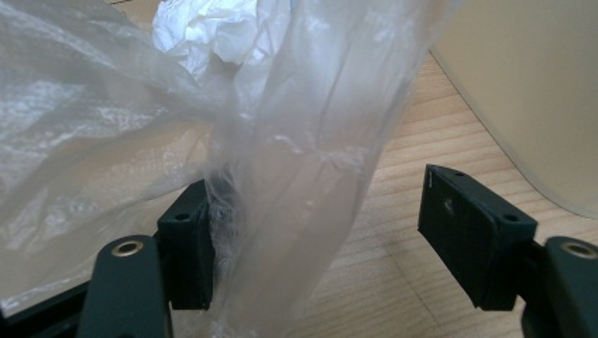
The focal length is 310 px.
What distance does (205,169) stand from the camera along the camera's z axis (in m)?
0.11

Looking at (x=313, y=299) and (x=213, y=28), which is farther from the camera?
(x=213, y=28)

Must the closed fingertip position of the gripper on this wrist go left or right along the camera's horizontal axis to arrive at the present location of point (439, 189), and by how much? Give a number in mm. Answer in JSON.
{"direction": "right", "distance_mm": 29}

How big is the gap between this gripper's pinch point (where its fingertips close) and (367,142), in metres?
0.03

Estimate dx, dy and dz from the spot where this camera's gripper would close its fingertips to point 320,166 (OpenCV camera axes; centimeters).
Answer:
(-0.2, -0.7, 0.2)

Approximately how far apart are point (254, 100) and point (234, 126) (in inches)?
0.67

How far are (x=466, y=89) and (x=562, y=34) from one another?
5.1cm

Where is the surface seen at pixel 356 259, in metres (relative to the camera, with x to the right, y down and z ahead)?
(0.021, 0.033, 0.112)

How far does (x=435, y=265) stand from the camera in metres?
0.11

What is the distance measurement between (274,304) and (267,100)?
3.30 inches

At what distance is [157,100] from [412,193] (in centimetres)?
11.8

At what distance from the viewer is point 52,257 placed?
0.09 meters

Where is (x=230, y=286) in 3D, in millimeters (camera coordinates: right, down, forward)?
(-20, 35, 89)

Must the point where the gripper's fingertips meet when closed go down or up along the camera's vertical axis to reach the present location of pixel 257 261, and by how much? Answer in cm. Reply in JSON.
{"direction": "down", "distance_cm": 2.1}

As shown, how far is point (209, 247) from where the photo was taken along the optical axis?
0.08 m

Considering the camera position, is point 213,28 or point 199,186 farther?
point 213,28

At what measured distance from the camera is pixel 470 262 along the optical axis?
0.241ft

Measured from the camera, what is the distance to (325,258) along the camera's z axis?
9.4 cm

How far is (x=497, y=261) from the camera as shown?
66mm

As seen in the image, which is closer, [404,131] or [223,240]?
[223,240]

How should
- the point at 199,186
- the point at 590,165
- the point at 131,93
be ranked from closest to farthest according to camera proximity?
1. the point at 199,186
2. the point at 590,165
3. the point at 131,93

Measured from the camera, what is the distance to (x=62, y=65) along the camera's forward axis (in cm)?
14.2

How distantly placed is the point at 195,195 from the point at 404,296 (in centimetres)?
7.8

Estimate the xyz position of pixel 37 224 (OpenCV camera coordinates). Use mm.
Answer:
(-82, 18, 96)

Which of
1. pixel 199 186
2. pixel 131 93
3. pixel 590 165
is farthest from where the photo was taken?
pixel 131 93

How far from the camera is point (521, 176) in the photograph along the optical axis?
135 mm

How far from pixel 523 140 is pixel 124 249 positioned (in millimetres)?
154
